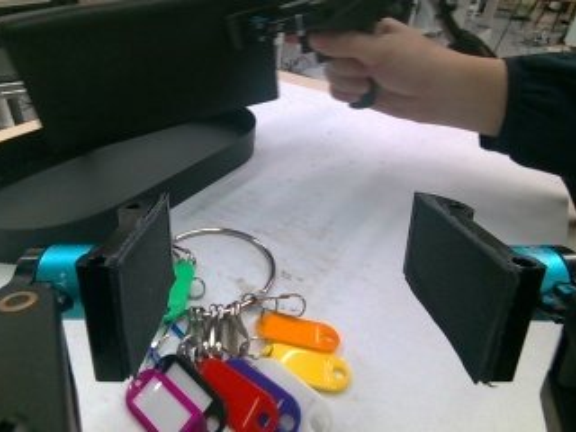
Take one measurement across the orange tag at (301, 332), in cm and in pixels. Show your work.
Real span ≈ 4.8 cm
Edges: (256, 323), (339, 341)
Span in the image = √((339 - 256)² + (341 - 323)²) = 85 px
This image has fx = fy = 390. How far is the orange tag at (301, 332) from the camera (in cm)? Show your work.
Distance from the camera = focal length × real span / span in the image = 390 × 4.8 / 85 = 22.0 cm
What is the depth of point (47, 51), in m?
0.267
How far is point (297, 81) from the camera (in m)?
0.660
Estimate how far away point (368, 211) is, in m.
0.336
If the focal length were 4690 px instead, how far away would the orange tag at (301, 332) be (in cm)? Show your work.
Distance from the camera = focal length × real span / span in the image = 4690 × 4.8 / 85 = 264.8 cm
